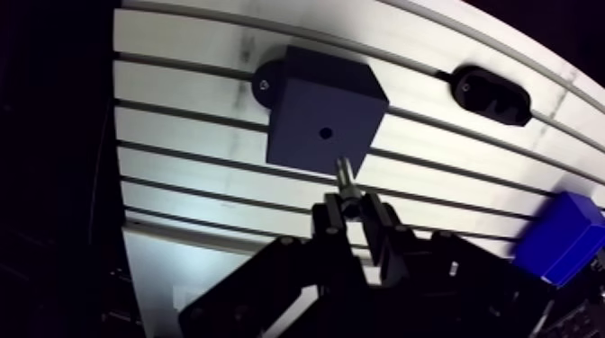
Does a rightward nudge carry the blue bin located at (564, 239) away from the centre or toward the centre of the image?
Away from the centre.
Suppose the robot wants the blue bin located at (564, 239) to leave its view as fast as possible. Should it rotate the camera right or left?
Left.
